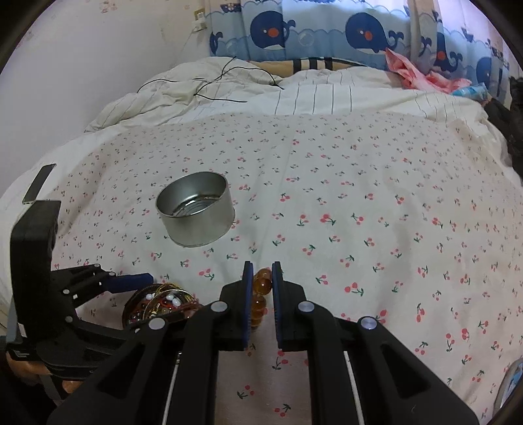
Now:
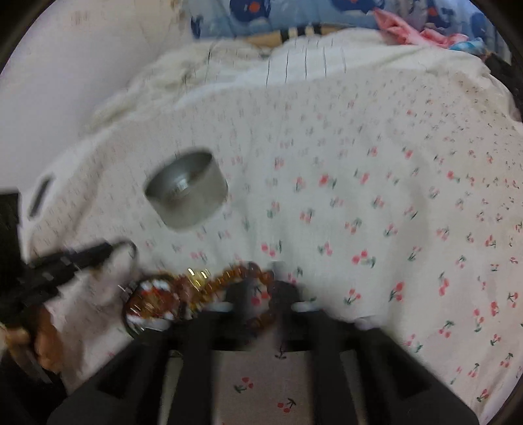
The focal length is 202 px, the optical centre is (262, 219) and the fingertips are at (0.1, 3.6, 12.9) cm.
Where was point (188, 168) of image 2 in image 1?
[198, 187]
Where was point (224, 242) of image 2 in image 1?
[231, 263]
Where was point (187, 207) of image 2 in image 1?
[196, 226]
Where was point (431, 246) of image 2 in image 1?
[412, 281]
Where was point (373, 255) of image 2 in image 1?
[362, 287]
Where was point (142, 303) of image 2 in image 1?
[145, 311]
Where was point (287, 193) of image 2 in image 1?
[291, 225]
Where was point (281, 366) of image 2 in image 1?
[278, 376]
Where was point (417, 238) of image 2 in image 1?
[400, 274]
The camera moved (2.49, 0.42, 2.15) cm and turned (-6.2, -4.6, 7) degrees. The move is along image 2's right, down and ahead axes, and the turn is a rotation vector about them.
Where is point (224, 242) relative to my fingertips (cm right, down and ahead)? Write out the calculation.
In image 1: (231, 263)
Lens distortion: small
With the camera's turn undone = (231, 263) rotated by (6.2, 4.6, -7) degrees = (252, 243)
Shift in x = 252 - 224 = 28 px
Pixels from centre = 252 - 262 = -10 px
Depth = (focal length · move right - pixels from centre · move ahead) / shift = (202 · 2.49 - (-10) · 2.15) / 28 = (502.98 - (-21.5)) / 28 = 524.48 / 28 = 18.7 cm
Right of the camera = (x - centre x) · depth / focal length = (224 - 262) · 18.7 / 202 = -3.5 cm
Down from the camera = (y - centre y) · depth / focal length = (242 - 219) · 18.7 / 202 = 2.1 cm
From the fingertips = (right, down, depth) - fingertips = (-3.5, 2.1, 18.7) - (0.1, 3.6, 12.9) = (-3.6, -1.5, 5.8) cm
Would the fingertips close on that exact spot? no
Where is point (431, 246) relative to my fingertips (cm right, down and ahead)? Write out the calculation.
In image 1: (412, 281)
Lens distortion: too large to triangulate
Depth by eye ≈ 11.3 cm
Right of the camera ≈ 13.0 cm
Down from the camera ≈ 2.0 cm
From the fingertips = (right, down, depth) - fingertips = (13.0, 2.0, 11.3) - (0.1, 3.6, 12.9) = (12.9, -1.6, -1.6) cm
Would the fingertips close on that exact spot? no
